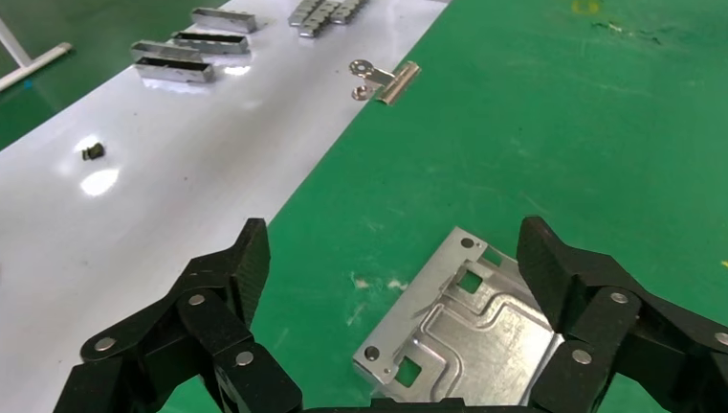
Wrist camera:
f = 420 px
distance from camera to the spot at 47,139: 58.1 centimeters.
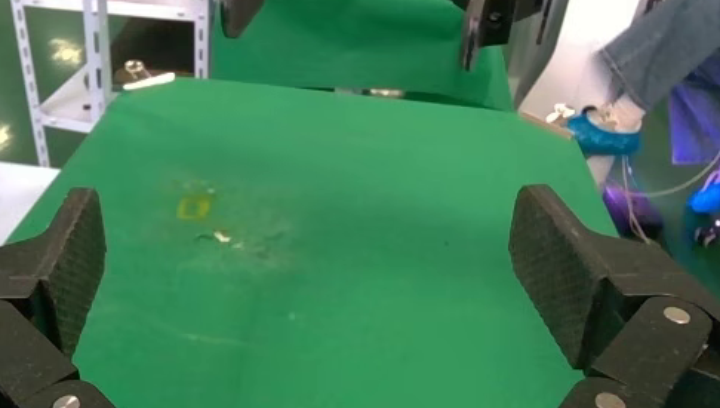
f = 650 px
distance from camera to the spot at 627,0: 188.0 centimeters.
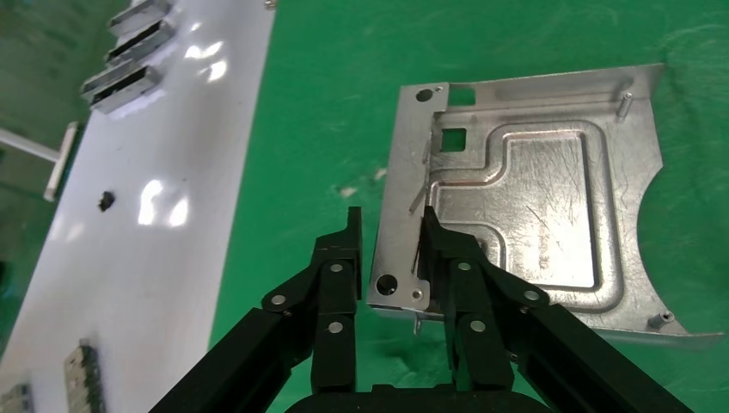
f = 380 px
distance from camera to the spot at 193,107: 51.6 centimeters.
